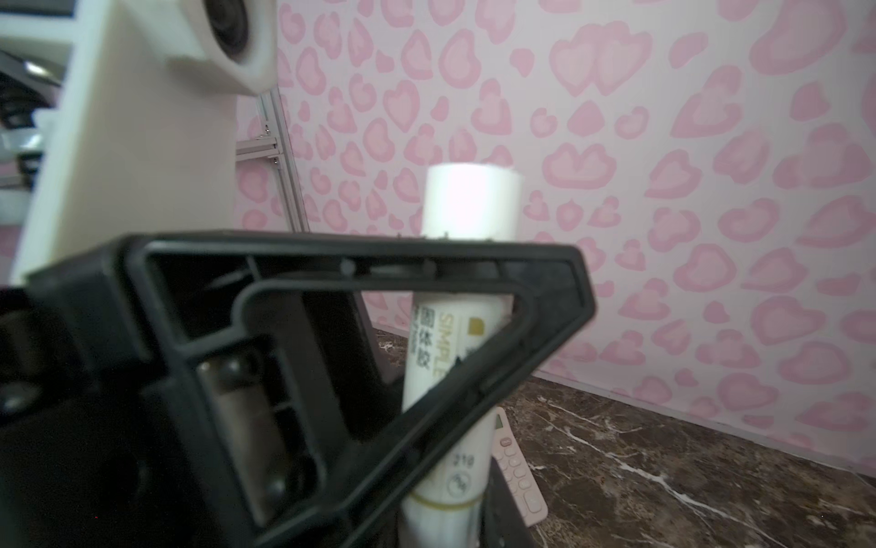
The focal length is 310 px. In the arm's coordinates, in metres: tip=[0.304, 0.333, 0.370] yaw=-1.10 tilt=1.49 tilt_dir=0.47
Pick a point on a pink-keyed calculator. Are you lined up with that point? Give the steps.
Pink-keyed calculator: pixel (516, 469)
Where the gripper would land if it went straight down: (432, 450)
Gap right in the image ≈ 0.100 m
Gap up in the image ≈ 0.183 m, ignoring height (the point only appears below the landing spot because of the viewpoint)
Image right, in the arm's axes = (cos(yaw), sin(yaw)) = (cos(-1.10), sin(-1.10)) = (0.454, -0.891)
Image up, in the arm's axes = (-sin(yaw), cos(yaw)) = (0.891, 0.454)
Move = gap right · image right + gap up · image up = 0.100 · (0.454, -0.891) + 0.183 · (0.891, 0.454) = (0.208, -0.006) m
Goal = tip + move = (0.304, 0.333) + (0.208, -0.006) = (0.512, 0.327) m
Distance to move = √(0.208² + (-0.006)²) = 0.208 m
Lined up (within 0.02 m)? 0.208 ≥ 0.02, so no
